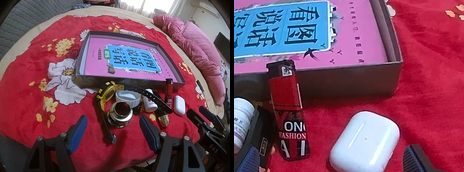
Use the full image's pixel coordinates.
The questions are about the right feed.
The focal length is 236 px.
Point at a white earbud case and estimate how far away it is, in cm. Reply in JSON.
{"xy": [365, 146], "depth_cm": 17.1}
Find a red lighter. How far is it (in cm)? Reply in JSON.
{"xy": [286, 108], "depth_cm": 18.0}
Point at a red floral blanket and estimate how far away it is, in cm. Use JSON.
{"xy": [451, 37], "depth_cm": 26.5}
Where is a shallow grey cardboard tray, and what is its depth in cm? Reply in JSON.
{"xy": [390, 37], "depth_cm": 23.1}
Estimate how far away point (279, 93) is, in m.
0.180
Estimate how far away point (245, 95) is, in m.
0.216
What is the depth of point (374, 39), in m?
0.256
